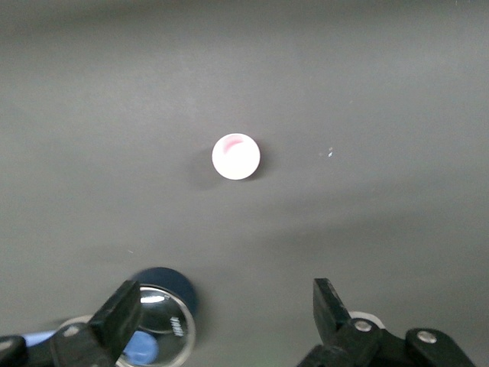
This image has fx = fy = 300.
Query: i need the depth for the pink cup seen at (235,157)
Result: about 52.8 centimeters
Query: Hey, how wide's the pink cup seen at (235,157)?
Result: about 8.1 centimeters
